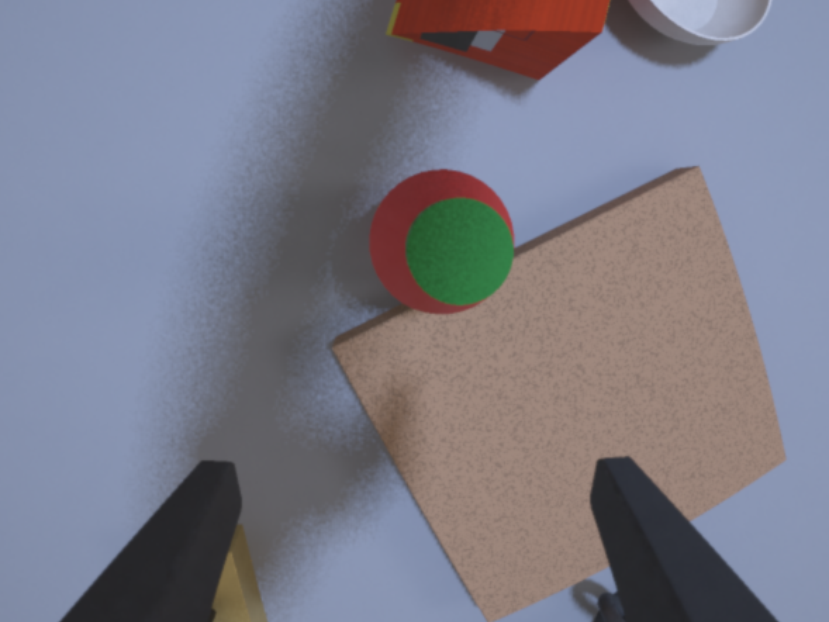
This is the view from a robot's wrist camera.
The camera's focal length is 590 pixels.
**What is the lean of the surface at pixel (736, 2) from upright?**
29°

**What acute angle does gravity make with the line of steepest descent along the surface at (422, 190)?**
23°

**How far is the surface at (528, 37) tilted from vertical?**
1°

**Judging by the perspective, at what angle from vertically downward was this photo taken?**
10°

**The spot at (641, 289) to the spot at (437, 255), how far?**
18.1 cm

